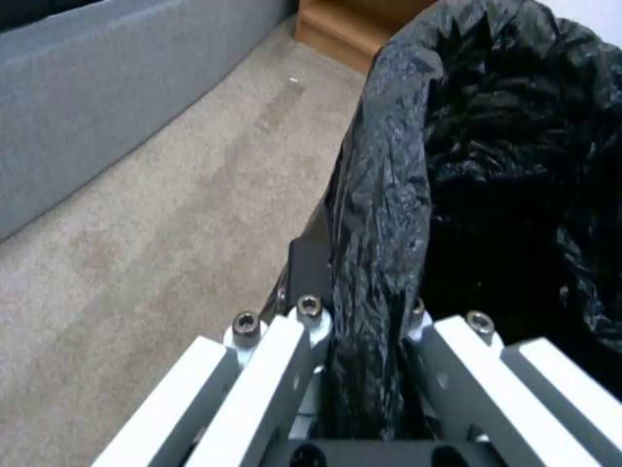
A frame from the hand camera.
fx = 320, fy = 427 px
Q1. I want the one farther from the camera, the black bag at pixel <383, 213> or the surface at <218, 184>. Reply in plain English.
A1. The surface at <218, 184> sits farther back.

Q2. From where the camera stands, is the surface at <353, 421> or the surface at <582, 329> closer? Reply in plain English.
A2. The surface at <353, 421>, I think.

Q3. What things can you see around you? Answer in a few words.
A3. Lined bin, beige carpet, grey furniture, wooden furniture

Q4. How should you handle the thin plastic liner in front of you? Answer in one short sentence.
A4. Grip it gently and avoid pulling sharply, so that it doesn't tear.

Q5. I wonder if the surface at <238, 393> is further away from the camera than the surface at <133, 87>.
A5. Nope

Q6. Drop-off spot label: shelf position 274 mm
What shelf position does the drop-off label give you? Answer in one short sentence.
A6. The label gives a shelf position of 274 mm.

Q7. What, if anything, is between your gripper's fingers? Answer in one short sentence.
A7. The edge of a bin lined with black plastic is between my fingers.

